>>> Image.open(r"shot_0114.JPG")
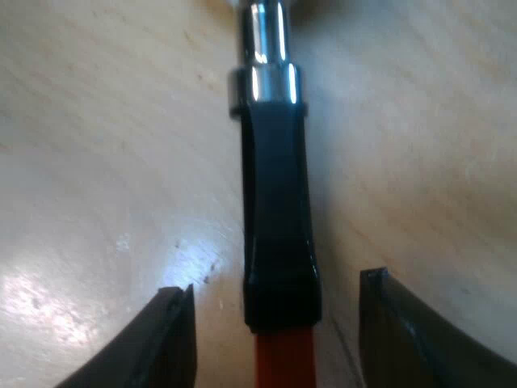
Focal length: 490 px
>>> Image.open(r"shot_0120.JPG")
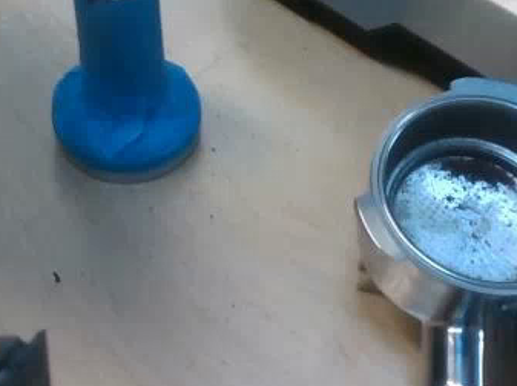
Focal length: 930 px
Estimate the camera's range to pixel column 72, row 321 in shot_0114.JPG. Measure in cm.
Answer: 18.0
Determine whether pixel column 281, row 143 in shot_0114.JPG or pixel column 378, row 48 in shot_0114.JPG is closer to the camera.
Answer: pixel column 281, row 143 in shot_0114.JPG
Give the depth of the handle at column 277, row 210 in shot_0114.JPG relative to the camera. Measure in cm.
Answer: 15.6
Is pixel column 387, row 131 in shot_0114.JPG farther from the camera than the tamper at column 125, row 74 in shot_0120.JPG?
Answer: Nope.
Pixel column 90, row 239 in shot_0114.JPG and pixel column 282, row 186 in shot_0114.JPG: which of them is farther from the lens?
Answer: pixel column 90, row 239 in shot_0114.JPG
